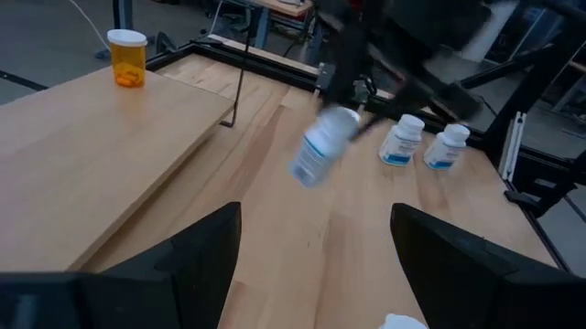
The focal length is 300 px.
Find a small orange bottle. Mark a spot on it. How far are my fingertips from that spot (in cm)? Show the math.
Where the fingertips would meet: pixel (322, 219), depth ≈ 11.0 cm
Small orange bottle: pixel (126, 40), depth ≈ 37.9 cm
Forward = object depth − fingertip depth = 37.9 − 11.0 = 26.9 cm
Right of the fingertips ≈ -22.7 cm
Down from the fingertips ≈ -18.3 cm
Distance = √(forward² + right² + down²) = √(26.9² + (-22.7)² + (-18.3)²) = 39.7 cm
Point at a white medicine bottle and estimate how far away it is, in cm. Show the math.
Pixel: (401, 142)
Edges: (389, 164), (415, 117)
Size in pixels = √((415 − 389)² + (164 − 117)²) = 54 px
Actual size ≈ 8.9 cm
Distance from the camera = focal length × actual size / size in pixels = 300 × 8.9 / 54 = 49.4 cm
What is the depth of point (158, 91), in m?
0.425
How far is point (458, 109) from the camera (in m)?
0.255
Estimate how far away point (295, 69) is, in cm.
73.5
